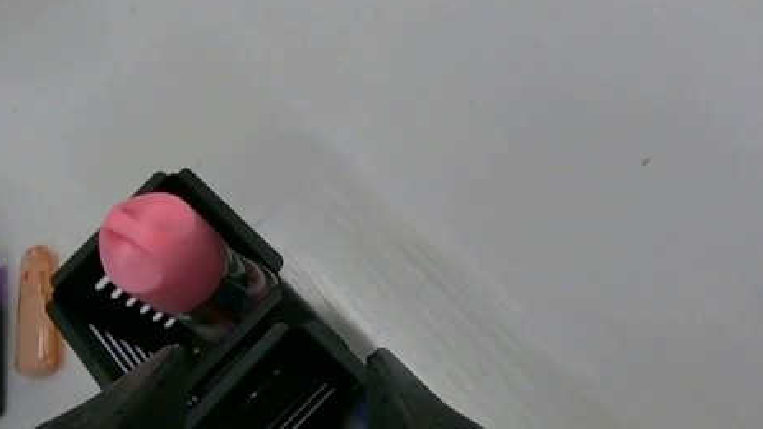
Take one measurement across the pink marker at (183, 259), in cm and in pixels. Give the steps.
Actual span ~ 3.7 cm
Edges: (148, 302), (209, 228)
Apparent span = sqrt((209 - 148)**2 + (302 - 228)**2) = 96 px
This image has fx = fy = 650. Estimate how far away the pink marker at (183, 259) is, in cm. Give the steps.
Depth = focal length * actual span / apparent span = 650 * 3.7 / 96 = 25.1 cm
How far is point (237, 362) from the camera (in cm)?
23.5
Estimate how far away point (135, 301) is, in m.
0.32
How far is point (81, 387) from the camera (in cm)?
37.9
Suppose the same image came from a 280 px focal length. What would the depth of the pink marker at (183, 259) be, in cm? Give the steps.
Depth = focal length * actual span / apparent span = 280 * 3.7 / 96 = 10.8 cm
